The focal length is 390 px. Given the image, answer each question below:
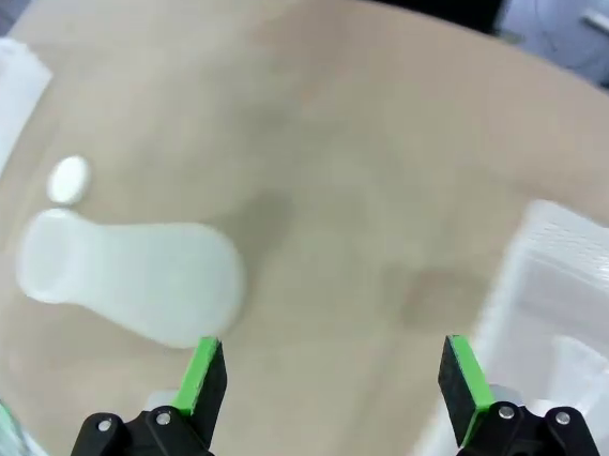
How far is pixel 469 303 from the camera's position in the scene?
0.273 meters

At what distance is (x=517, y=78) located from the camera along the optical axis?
1.002ft

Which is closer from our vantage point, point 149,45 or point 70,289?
point 70,289

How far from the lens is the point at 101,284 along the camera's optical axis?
0.598ft

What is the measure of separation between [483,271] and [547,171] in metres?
0.107

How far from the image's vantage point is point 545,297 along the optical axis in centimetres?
26.0

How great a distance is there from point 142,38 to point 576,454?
21.15 inches

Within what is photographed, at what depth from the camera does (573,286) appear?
0.255 meters

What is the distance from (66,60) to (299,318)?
0.496 metres

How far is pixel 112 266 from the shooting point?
0.613ft

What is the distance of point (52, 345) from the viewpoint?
34.3 centimetres

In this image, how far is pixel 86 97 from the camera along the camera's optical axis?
419 millimetres

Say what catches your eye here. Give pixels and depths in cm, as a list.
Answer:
- flask (137, 274): 20.7 cm

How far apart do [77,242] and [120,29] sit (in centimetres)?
41.9

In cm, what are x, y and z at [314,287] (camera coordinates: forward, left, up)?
(30.1, -0.7, -4.7)

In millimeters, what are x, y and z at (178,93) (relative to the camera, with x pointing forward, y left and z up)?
(380, 135, 143)

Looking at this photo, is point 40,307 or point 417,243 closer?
point 417,243

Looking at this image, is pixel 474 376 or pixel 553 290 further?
pixel 553 290
